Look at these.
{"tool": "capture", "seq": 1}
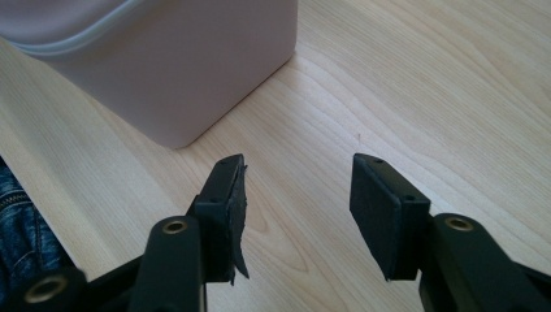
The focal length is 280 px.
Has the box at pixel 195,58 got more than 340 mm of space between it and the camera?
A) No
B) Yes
A
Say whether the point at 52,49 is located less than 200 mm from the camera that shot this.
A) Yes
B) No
A
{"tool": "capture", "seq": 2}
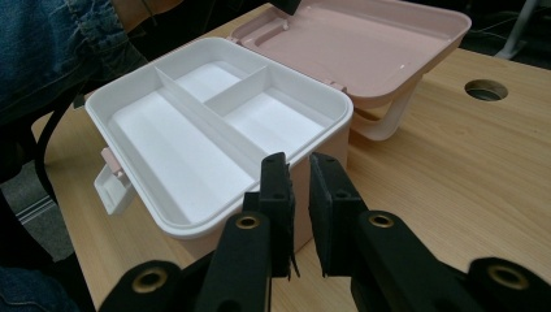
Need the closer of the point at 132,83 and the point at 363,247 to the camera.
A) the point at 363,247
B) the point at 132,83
A
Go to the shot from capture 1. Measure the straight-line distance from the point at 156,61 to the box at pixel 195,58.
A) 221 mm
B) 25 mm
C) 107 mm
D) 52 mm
B
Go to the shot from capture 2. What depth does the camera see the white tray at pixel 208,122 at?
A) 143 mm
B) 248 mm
B
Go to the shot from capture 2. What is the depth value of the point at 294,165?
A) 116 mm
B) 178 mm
B
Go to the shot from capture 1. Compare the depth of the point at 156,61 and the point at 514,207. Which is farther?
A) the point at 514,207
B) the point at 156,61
A
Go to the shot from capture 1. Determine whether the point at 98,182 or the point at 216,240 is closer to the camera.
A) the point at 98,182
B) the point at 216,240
B
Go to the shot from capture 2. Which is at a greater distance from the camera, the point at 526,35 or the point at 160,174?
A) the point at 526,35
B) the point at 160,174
A
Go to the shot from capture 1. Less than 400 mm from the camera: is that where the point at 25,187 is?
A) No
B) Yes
B
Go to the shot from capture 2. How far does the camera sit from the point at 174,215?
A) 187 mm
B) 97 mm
A
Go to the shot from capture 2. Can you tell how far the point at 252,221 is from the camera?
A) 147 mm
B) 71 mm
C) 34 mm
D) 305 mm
B
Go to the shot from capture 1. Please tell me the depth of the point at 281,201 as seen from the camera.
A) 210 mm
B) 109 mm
A
